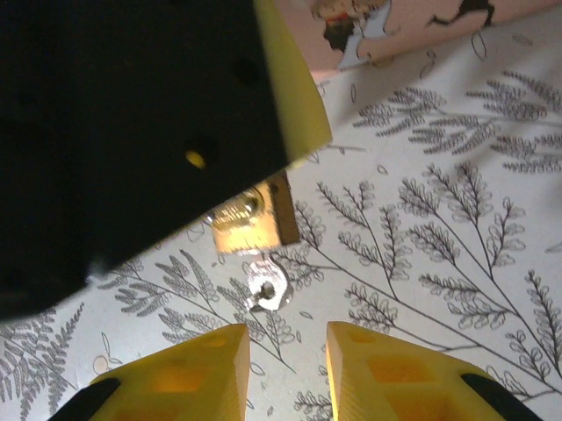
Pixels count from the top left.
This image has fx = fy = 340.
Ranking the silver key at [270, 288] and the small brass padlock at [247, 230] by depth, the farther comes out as the silver key.
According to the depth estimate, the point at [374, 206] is 12.6 cm from the camera.
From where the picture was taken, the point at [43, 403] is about 15.6 cm away.
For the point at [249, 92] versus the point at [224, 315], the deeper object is the point at [224, 315].
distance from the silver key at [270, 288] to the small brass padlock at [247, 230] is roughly 4.7 cm
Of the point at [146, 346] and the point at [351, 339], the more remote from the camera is the point at [146, 346].
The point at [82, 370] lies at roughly 15.3 cm from the camera.
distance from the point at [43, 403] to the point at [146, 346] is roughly 6.1 cm
